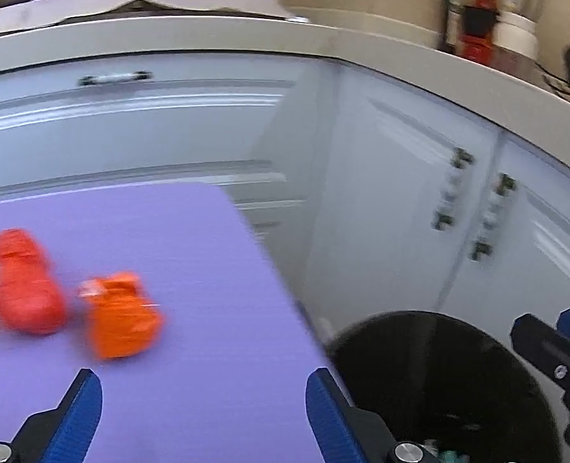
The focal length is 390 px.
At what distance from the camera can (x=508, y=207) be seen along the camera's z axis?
1.399 ft

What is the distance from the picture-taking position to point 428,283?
0.572 m

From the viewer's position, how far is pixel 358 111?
0.702 meters

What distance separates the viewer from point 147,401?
182 mm

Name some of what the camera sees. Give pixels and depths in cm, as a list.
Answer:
- bin (443, 377): 39.2 cm
- red wrapper (23, 293): 18.8 cm
- orange wrapper (119, 317): 19.1 cm

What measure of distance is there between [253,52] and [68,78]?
0.320 meters

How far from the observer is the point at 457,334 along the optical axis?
38.5 centimetres

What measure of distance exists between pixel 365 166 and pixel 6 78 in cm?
64.2

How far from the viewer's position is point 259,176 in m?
0.796

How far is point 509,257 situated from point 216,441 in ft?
1.363

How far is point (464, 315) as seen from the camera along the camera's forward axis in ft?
1.658

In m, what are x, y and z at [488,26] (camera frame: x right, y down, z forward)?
(0.509, -0.493, 0.752)

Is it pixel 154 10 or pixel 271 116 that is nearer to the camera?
pixel 154 10

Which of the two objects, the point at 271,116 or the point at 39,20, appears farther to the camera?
the point at 271,116

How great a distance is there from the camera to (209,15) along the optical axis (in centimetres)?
60.5

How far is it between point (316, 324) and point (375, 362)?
58.7 centimetres

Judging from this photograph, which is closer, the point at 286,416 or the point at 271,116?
the point at 286,416

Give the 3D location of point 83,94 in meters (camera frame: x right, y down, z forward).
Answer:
(-0.325, -0.243, 0.568)
